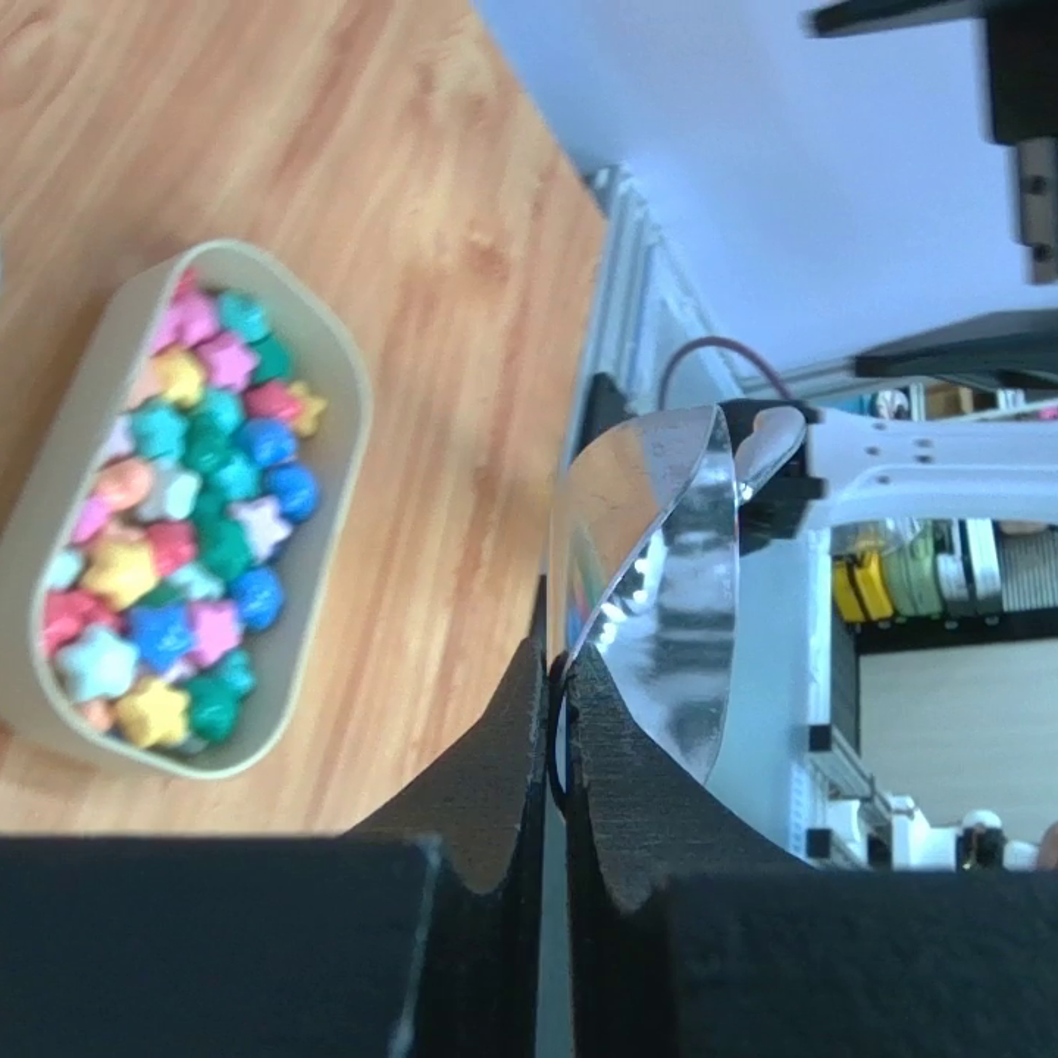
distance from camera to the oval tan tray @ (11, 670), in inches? Roughly 10.6 in.
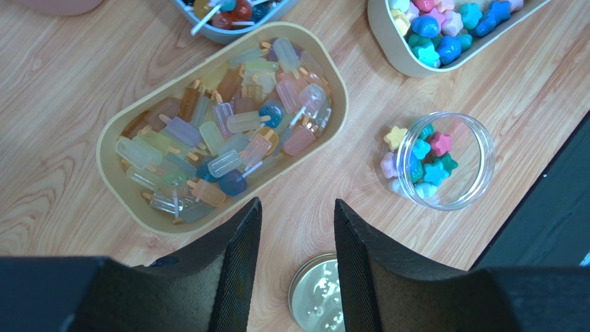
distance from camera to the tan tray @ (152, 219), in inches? Roughly 9.1 in.
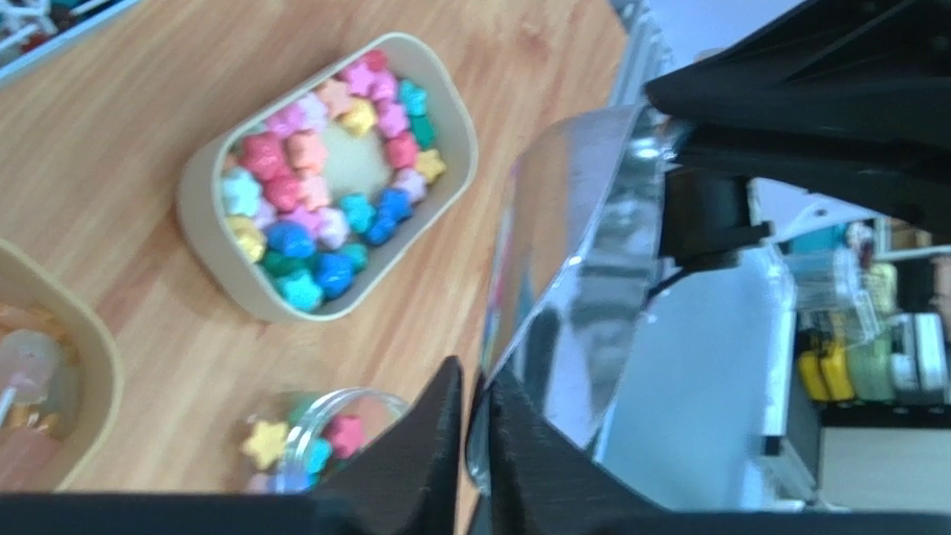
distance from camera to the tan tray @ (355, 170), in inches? Roughly 15.9 in.
